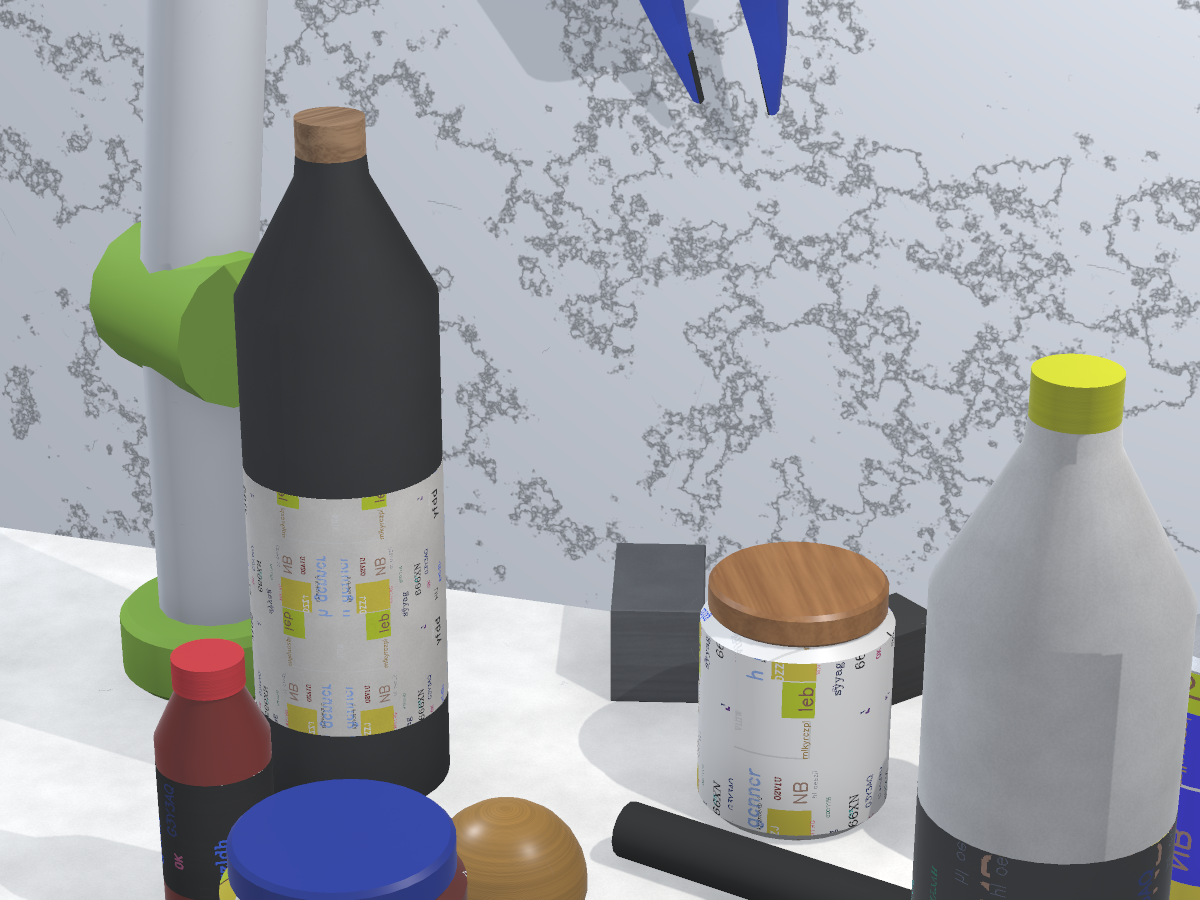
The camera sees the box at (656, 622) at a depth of 1.3 m.
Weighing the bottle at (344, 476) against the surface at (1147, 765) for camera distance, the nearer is the surface at (1147, 765).
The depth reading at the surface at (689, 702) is 1.3 m.
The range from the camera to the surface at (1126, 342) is 1.5 m.
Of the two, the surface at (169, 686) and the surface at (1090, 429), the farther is the surface at (169, 686).
